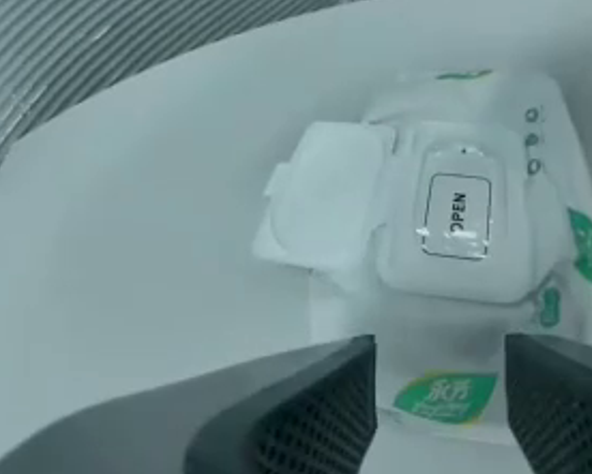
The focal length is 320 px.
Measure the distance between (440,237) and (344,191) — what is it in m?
0.05

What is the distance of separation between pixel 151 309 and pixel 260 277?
8.7cm

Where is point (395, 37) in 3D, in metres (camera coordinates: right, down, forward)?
(0.079, -0.182, 0.253)

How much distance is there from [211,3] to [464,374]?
2.955 feet

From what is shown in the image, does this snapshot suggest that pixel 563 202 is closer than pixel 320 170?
Yes

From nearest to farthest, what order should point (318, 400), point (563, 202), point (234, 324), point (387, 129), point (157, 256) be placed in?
point (318, 400) < point (563, 202) < point (387, 129) < point (234, 324) < point (157, 256)

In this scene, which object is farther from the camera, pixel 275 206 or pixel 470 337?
pixel 275 206

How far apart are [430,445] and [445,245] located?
90mm

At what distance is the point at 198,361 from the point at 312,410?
0.477 ft

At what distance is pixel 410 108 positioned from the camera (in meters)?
0.16

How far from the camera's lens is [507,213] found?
0.381 feet

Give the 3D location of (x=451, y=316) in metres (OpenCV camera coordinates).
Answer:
(0.057, 0.033, 0.116)

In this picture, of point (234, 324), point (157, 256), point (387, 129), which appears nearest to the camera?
point (387, 129)

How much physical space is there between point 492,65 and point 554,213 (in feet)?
0.51

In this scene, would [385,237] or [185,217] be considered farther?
[185,217]

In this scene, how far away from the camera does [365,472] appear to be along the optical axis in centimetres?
13.7

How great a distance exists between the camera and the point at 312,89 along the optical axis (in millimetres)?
261

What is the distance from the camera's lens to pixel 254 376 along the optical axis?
0.262ft

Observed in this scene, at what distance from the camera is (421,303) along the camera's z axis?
123 millimetres

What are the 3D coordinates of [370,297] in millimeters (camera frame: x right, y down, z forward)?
(29, 25, 134)

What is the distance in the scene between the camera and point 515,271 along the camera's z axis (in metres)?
0.11

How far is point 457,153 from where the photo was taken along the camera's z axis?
0.13 m

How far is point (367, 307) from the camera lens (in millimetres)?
134
